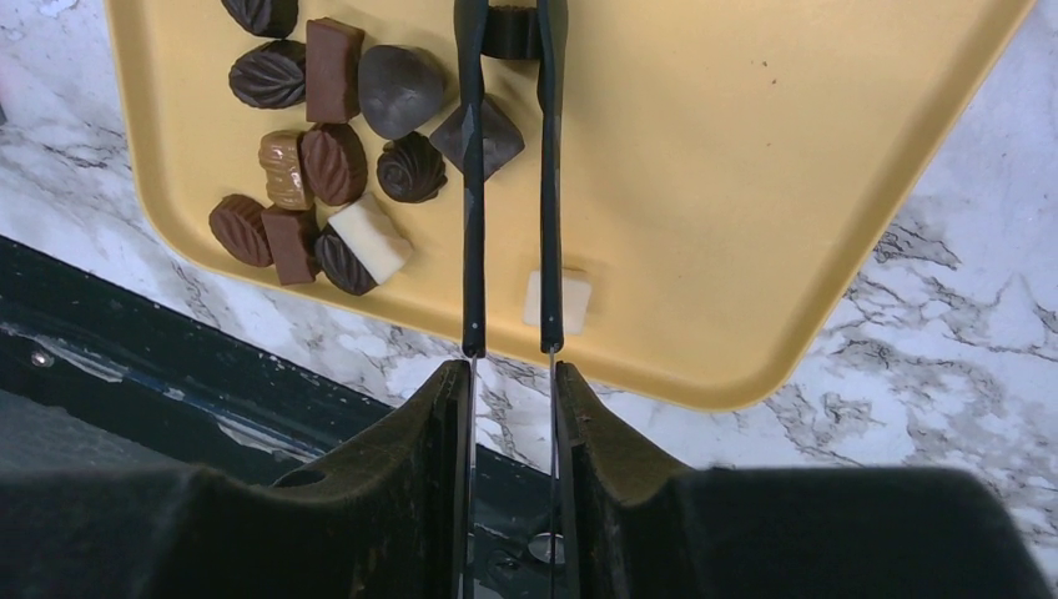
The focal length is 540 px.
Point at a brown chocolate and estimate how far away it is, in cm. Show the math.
Pixel: (336, 40)
Opposite edges: (306, 70), (357, 70)
Span in the image = 357 - 306 = 51 px
True span ≈ 1.8 cm
Depth = focal length * true span / span in the image = 540 * 1.8 / 51 = 19.1 cm
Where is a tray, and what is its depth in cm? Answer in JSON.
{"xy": [761, 111], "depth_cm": 19.8}
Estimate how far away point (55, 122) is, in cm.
24.6
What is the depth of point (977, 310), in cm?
23.0
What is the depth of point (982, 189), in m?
0.205
